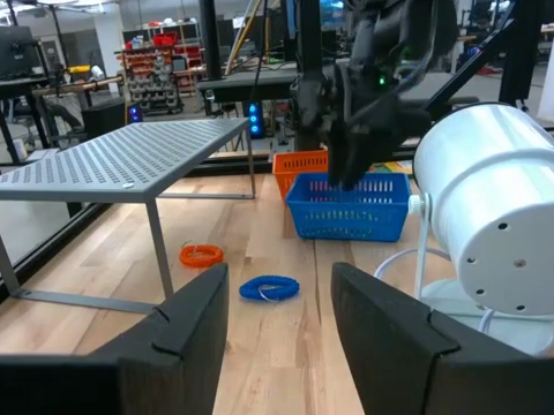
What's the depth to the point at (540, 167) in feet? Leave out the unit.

0.8

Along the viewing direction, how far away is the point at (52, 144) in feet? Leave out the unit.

12.9

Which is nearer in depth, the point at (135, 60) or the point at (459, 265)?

point at (459, 265)

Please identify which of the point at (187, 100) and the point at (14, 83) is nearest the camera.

point at (14, 83)

